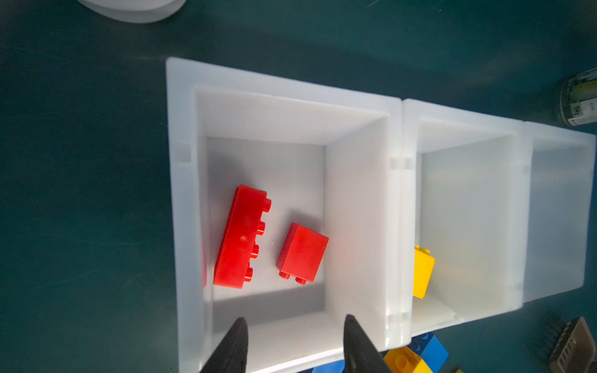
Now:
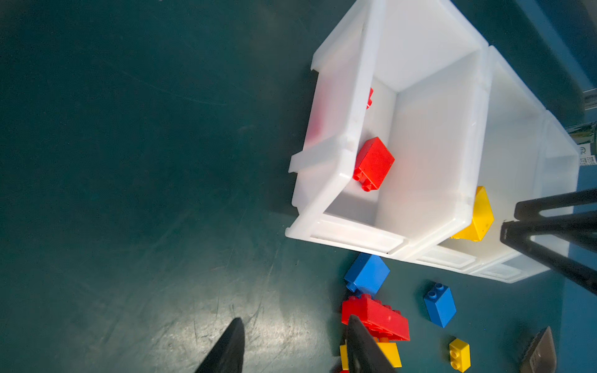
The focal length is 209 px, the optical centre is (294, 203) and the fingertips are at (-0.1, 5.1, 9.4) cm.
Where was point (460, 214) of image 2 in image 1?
[393, 338]
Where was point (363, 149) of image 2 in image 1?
[287, 241]
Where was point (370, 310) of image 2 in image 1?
out of view
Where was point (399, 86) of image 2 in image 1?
[322, 141]
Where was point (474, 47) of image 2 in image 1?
[377, 114]
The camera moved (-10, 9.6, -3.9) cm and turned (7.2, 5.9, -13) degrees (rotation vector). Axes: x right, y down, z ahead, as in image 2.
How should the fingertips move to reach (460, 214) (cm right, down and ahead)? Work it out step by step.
Same point in image 1: (393, 338)
Lens distortion: small
Corrected for the turn = (393, 338) rotated by (-7.2, -5.9, 13) degrees = (339, 391)
Disparity in y = 391 − 214 = 177 px
Pixels from centre = 391 − 203 = 188 px
Depth = (focal length × move down − pixels from centre × move ahead) ÷ disparity = (209 × 9.6 − 188 × (-3.9)) ÷ 177 = (2006.4 − (-733.2)) ÷ 177 = 2739.6 ÷ 177 = 15.5 cm
Right of the camera = (x − centre x) × depth ÷ focal length = (460 − 294) × 15.5 ÷ 209 = 12.3 cm
Down from the camera = (y − centre y) × depth ÷ focal length = (214 − 203) × 15.5 ÷ 209 = 0.8 cm
Offset = (right, down, depth) − fingertips = (12.3, 0.8, 15.5) − (-0.1, 5.1, 9.4) = (12.4, -4.3, 6.1) cm
Between the fingers? no
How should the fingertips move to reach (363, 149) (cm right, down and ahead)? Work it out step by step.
Same point in image 1: (287, 241)
Lens distortion: small
Corrected for the turn = (287, 241) rotated by (-7.2, -5.9, 13) degrees = (253, 264)
Disparity in y = 264 − 149 = 115 px
Pixels from centre = 264 − 203 = 61 px
Depth = (focal length × move down − pixels from centre × move ahead) ÷ disparity = (209 × 9.6 − 61 × (-3.9)) ÷ 115 = (2006.4 − (-237.9)) ÷ 115 = 2244.3 ÷ 115 = 19.5 cm
Right of the camera ≈ 6.5 cm
Down from the camera ≈ -4.7 cm
Offset = (right, down, depth) − fingertips = (6.5, -4.7, 19.5) − (-0.1, 5.1, 9.4) = (6.6, -9.8, 10.1) cm
Between the fingers? no
